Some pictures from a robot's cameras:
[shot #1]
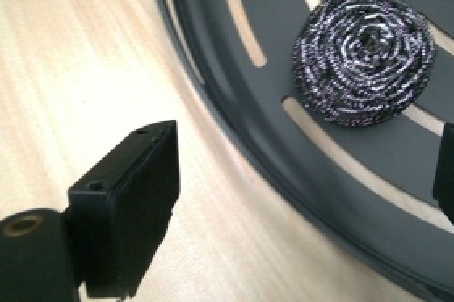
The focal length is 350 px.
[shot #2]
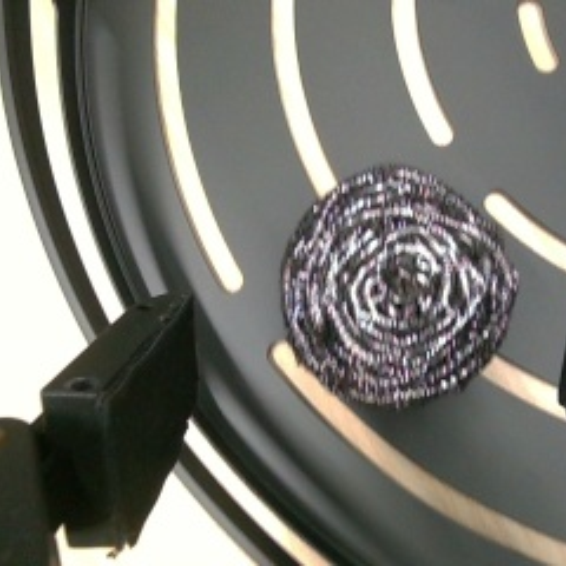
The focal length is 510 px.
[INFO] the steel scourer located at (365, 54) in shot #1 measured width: 6 centimeters.
